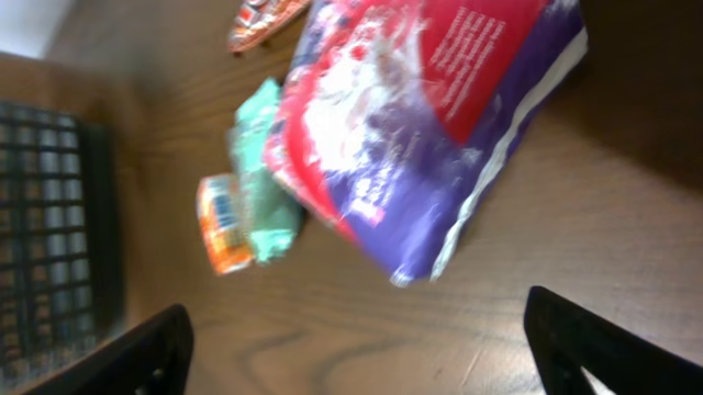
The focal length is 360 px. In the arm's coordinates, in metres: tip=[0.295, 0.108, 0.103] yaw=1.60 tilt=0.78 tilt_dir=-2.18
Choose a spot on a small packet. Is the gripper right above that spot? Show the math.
Small packet: pixel (231, 254)
Where the gripper would land: (489, 264)
Error right in the image ≈ -0.179 m
Error up in the image ≈ -0.009 m (measured in the arm's xy plane; from this camera angle, the point appears above the landing spot)
Image right, in the arm's axes = (cos(yaw), sin(yaw)) = (cos(1.60), sin(1.60)) = (-0.029, 1.000)
Image up, in the arm's axes = (-sin(yaw), cos(yaw)) = (-1.000, -0.029)
Move = error right * image right + error up * image up = -0.179 * (-0.029, 1.000) + (-0.009) * (-1.000, -0.029) = (0.014, -0.179) m
Target = tip + move = (0.295, 0.108) + (0.014, -0.179) = (0.309, -0.071) m
Distance to move = sqrt(0.014^2 + (-0.179)^2) = 0.180 m
Lined up (within 0.02 m)? 0.180 >= 0.02, so no
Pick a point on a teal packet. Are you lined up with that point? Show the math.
Teal packet: pixel (271, 212)
Where the gripper would land: (489, 264)
Error right in the image ≈ -0.130 m
Error up in the image ≈ 0.025 m
Image right, in the arm's axes = (cos(yaw), sin(yaw)) = (cos(1.60), sin(1.60)) = (-0.029, 1.000)
Image up, in the arm's axes = (-sin(yaw), cos(yaw)) = (-1.000, -0.029)
Move = error right * image right + error up * image up = -0.130 * (-0.029, 1.000) + 0.025 * (-1.000, -0.029) = (-0.021, -0.131) m
Target = tip + move = (0.295, 0.108) + (-0.021, -0.131) = (0.274, -0.023) m
Distance to move = sqrt((-0.021)^2 + (-0.131)^2) = 0.133 m
Lined up (within 0.02 m)? 0.133 >= 0.02, so no
